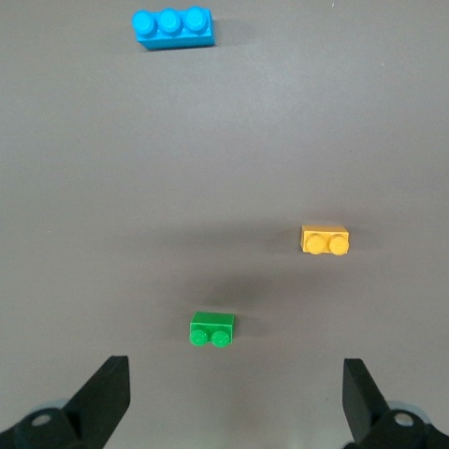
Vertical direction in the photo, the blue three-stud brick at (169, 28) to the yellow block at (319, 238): down.
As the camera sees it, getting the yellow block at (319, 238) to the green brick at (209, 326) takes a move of 15.6 centimeters to the left, 13.0 centimeters down and 3.8 centimeters forward.
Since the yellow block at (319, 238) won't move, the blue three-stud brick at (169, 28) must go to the right in the image to meet it.
